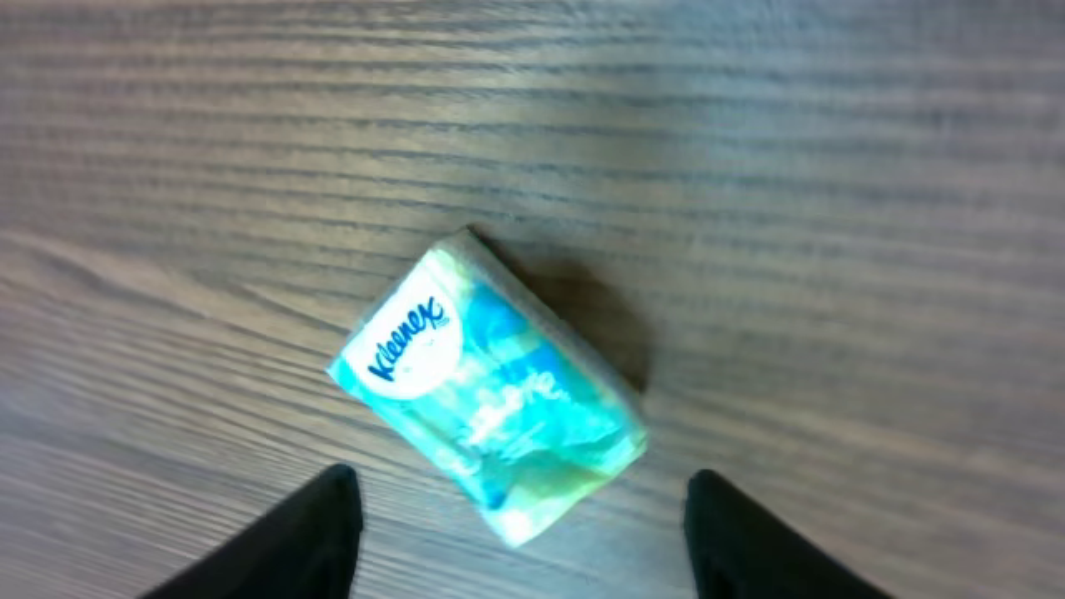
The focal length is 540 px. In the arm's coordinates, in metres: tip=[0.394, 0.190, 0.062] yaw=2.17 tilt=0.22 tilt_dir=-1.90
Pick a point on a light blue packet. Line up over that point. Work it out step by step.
Light blue packet: at (463, 363)
Spot straight below the gripper: (548, 400)
Error right in the image ~ -0.021 m
Error up in the image ~ 0.008 m
Image right, in the arm's axes = (cos(yaw), sin(yaw)) = (cos(2.17), sin(2.17)) = (-0.564, 0.826)
Image up, in the arm's axes = (-sin(yaw), cos(yaw)) = (-0.826, -0.564)
Move = error right * image right + error up * image up = -0.021 * (-0.564, 0.826) + 0.008 * (-0.826, -0.564) = (0.005, -0.022) m
New position = tip + move = (0.394, 0.190) + (0.005, -0.022) = (0.399, 0.168) m
Distance to move = sqrt(0.005**2 + (-0.022)**2) = 0.023 m
Lined up to begin with (within 0.02 m)? 0.023 >= 0.02, so no
